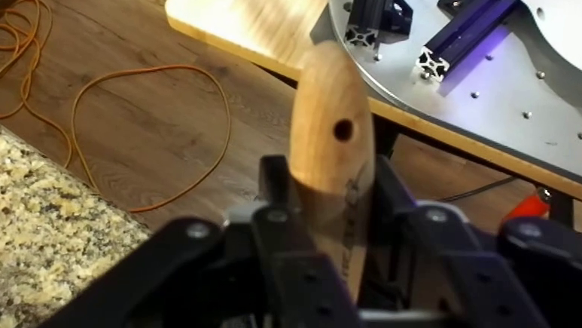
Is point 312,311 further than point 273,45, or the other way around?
point 273,45

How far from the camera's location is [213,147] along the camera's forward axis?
1.388 meters

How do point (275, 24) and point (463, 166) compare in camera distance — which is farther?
point (463, 166)

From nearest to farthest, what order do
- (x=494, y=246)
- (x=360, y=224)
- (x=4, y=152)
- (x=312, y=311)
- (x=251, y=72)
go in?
(x=312, y=311), (x=494, y=246), (x=360, y=224), (x=4, y=152), (x=251, y=72)

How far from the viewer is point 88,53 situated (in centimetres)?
148.8

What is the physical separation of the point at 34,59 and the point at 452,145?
1.348 meters

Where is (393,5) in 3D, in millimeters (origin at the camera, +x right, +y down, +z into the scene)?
(80, -126, 447)

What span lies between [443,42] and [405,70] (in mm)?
35

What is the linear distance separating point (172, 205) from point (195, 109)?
0.269 metres

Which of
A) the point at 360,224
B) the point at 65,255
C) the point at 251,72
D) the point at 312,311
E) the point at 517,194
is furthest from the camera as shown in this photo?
the point at 251,72

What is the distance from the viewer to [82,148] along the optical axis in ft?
4.487

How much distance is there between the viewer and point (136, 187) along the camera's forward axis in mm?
1335

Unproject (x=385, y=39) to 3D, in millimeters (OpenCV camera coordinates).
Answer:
(77, -102, 460)

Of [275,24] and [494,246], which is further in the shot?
[275,24]

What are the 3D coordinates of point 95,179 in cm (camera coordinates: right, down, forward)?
(-48.7, 3.8, 133.6)

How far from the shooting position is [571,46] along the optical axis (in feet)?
1.384

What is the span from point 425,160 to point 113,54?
2.878ft

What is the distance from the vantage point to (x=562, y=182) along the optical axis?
434mm

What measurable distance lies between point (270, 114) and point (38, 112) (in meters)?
0.620

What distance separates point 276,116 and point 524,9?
98.1cm

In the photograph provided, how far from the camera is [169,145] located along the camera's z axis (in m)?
1.384

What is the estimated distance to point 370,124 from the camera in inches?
6.20

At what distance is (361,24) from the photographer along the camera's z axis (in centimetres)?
44.0
